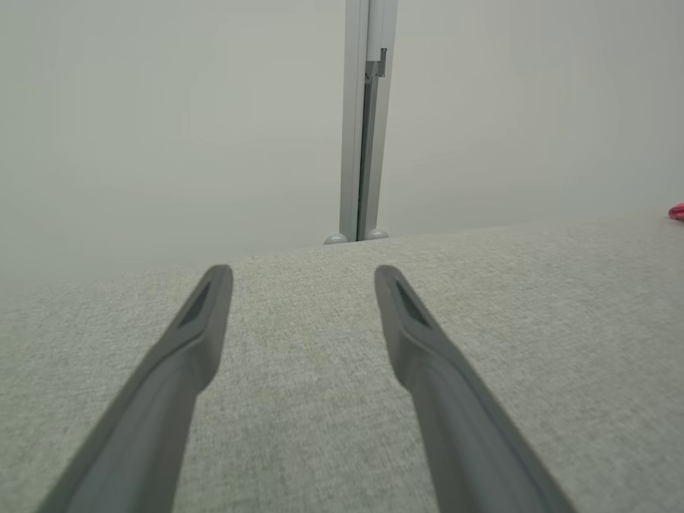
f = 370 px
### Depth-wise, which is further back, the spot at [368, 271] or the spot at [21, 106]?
the spot at [21, 106]

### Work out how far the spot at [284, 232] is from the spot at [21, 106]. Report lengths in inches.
14.5 inches

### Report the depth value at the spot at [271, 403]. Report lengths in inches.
5.4 inches

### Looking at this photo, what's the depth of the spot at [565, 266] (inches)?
9.6 inches

